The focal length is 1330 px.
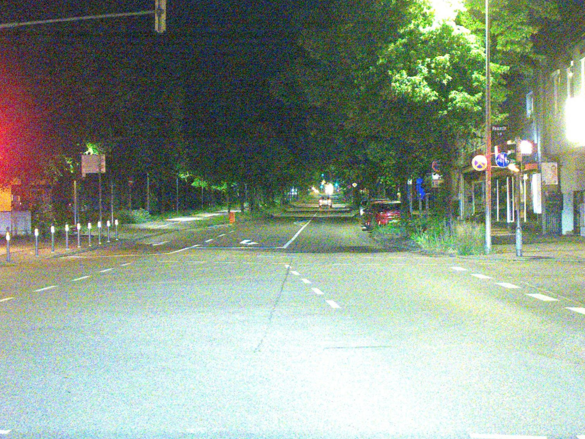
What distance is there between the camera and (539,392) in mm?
10645

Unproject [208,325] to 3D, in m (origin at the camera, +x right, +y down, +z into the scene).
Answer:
(-1.00, 1.26, 15.92)

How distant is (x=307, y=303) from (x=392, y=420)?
10681 millimetres

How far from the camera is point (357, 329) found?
15.6 metres

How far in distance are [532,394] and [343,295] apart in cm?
1122

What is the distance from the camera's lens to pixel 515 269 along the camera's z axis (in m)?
29.6

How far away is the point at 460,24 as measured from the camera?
38.2 m

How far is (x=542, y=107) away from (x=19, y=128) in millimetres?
22197

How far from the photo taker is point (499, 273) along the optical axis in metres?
28.1

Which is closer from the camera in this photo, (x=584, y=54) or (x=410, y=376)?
(x=410, y=376)

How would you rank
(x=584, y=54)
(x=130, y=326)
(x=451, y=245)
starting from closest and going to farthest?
(x=130, y=326), (x=451, y=245), (x=584, y=54)

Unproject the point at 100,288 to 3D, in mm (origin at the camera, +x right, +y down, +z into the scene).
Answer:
(-3179, 1142, 22030)

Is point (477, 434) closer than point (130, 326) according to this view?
Yes

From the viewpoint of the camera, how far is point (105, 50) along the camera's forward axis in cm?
5826

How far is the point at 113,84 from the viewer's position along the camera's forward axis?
209ft

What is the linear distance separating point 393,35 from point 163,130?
30001mm

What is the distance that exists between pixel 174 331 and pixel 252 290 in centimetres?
728

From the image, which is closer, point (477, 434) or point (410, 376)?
point (477, 434)

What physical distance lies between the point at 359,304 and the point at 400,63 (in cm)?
2137

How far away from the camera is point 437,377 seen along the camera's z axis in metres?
11.5

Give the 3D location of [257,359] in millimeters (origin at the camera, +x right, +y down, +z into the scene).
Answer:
(-334, 1305, 12500)

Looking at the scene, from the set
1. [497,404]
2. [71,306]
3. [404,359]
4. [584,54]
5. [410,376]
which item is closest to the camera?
[497,404]

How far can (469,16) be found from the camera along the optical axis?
40116mm
